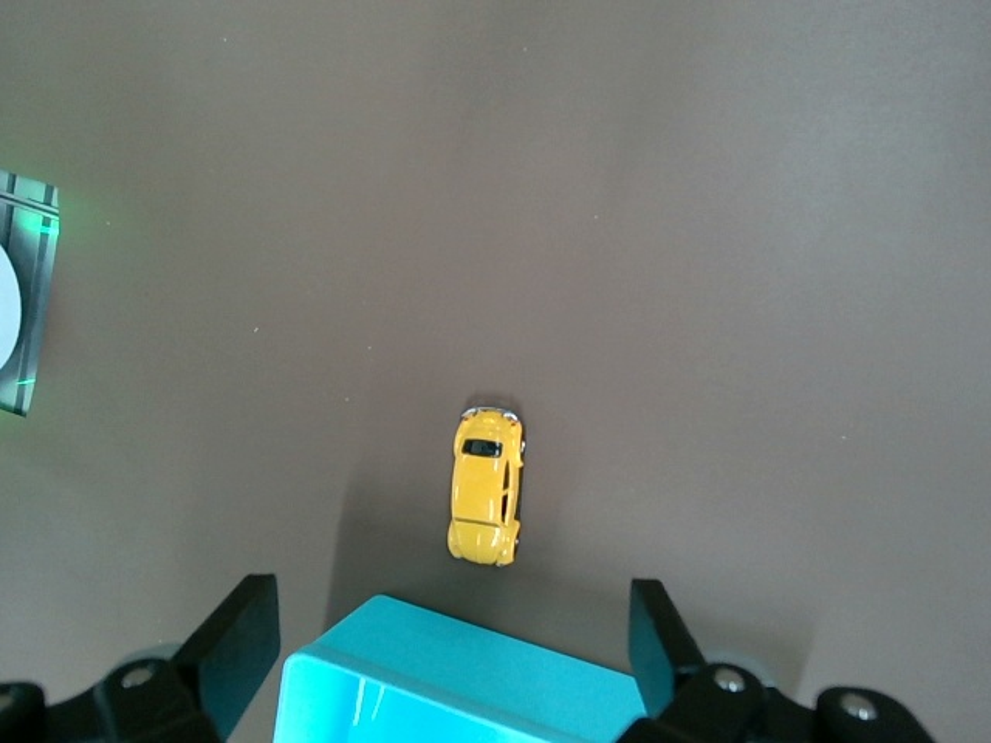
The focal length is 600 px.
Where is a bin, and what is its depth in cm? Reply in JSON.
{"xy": [465, 680], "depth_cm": 35.7}
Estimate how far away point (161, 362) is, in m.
0.476
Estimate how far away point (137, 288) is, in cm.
47.5
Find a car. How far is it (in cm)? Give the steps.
Location: (486, 483)
Edge pixels: (481, 564), (491, 407)
Span in pixels = √((491 − 481)² + (564 − 407)²) = 157 px
Real span ≈ 10.7 cm
Distance = focal length × real span ÷ span in pixels = 600 × 10.7 ÷ 157 = 40.9 cm
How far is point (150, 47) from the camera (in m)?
0.448
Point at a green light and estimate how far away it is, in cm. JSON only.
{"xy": [24, 294], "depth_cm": 50.3}
